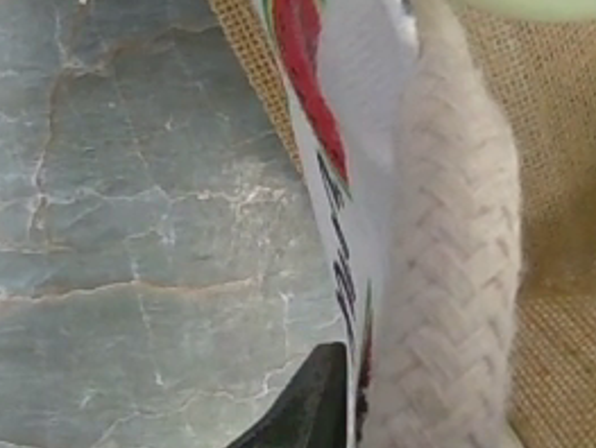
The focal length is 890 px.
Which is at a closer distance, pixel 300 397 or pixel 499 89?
pixel 300 397

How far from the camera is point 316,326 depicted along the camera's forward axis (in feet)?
0.885

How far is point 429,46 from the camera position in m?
0.069

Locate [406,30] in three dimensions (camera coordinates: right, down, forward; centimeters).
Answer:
(0.9, -1.5, 7.0)

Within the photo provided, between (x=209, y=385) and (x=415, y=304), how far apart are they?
21.3 centimetres

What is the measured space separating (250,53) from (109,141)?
41 millimetres

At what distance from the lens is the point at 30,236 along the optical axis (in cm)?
23.1

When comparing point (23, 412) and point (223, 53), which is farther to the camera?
point (23, 412)

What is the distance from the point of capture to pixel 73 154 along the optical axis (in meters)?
0.224

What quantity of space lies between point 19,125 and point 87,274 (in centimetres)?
4.5

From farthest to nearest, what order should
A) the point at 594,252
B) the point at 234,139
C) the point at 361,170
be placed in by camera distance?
the point at 594,252 → the point at 234,139 → the point at 361,170

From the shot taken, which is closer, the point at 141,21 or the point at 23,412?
the point at 141,21

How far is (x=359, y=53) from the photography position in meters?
0.079

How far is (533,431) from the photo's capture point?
0.702 feet

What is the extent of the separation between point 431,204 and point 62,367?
204mm

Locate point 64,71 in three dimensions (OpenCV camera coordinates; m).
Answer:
(-0.055, -0.036, 0.215)

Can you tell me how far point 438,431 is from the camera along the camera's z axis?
0.061 m

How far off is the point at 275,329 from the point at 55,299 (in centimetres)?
6.4

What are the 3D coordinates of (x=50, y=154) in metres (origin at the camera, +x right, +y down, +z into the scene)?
(-0.060, -0.017, 0.223)

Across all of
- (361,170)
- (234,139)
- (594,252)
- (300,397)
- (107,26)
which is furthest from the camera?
(594,252)

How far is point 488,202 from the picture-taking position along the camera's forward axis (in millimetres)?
64

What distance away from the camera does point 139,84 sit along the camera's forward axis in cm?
22.1

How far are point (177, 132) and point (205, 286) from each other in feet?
0.154
